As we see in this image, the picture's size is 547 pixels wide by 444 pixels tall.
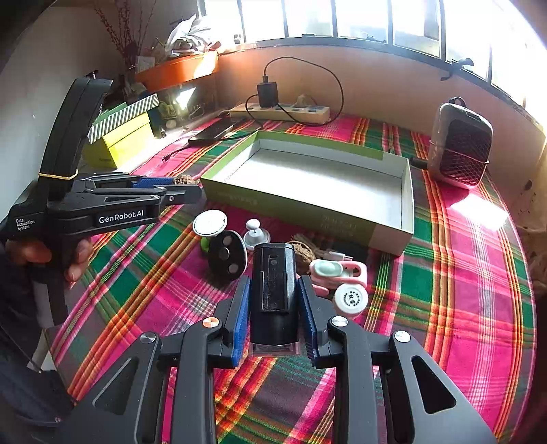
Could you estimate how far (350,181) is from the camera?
0.262 m

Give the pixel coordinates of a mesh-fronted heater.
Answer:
(460,145)

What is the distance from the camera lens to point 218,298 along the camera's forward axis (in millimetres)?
173

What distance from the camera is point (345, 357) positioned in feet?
0.180

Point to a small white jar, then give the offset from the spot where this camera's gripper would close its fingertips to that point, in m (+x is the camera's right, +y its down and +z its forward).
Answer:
[350,301], offset (0.057, 0.016, 0.012)

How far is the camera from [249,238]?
7.62 inches

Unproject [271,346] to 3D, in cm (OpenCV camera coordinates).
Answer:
(0.0, 5.7, 9.1)

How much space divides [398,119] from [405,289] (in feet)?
1.535

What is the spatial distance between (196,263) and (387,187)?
254 millimetres

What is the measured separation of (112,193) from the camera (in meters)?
0.118

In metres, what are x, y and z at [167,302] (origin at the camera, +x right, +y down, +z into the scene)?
(-0.098, 0.069, 0.171)

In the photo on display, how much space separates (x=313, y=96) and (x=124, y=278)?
58.6 centimetres

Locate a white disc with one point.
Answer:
(209,223)

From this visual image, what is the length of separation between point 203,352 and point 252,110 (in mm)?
532

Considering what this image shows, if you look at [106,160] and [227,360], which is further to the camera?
[106,160]

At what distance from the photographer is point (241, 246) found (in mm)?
180

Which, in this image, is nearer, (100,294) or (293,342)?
(293,342)

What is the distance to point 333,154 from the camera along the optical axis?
0.290 m

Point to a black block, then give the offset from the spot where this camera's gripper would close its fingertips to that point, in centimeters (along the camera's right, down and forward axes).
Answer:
(274, 283), offset (0.0, -0.8, -2.3)

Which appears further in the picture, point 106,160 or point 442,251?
point 106,160

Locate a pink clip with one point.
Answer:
[338, 273]

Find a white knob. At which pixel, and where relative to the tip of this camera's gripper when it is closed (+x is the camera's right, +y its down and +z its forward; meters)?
(255, 232), offset (-0.016, -0.033, 0.066)

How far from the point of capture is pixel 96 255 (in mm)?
219
